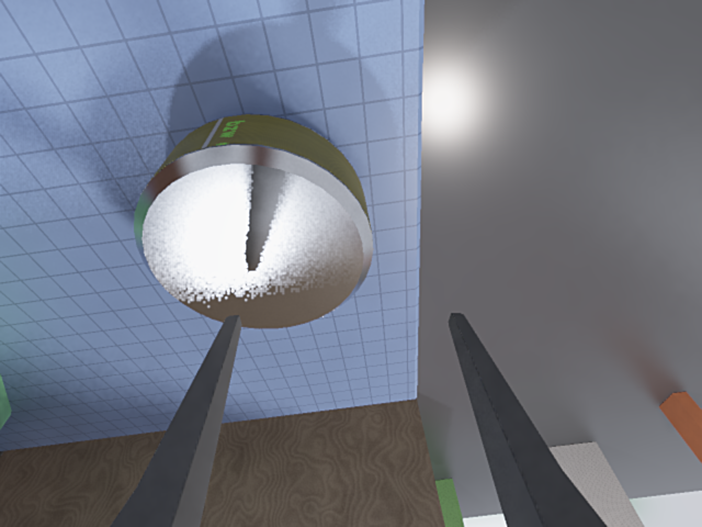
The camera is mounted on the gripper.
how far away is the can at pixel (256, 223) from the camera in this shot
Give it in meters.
Approximately 0.115 meters
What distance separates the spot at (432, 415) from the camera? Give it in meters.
Approximately 1.875 meters
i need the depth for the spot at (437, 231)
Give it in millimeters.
Approximately 1041 millimeters
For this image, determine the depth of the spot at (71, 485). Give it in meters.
Approximately 0.348 meters
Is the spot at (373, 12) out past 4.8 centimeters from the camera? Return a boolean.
True
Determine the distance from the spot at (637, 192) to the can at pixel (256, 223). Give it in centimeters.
Approximately 125.1 centimeters
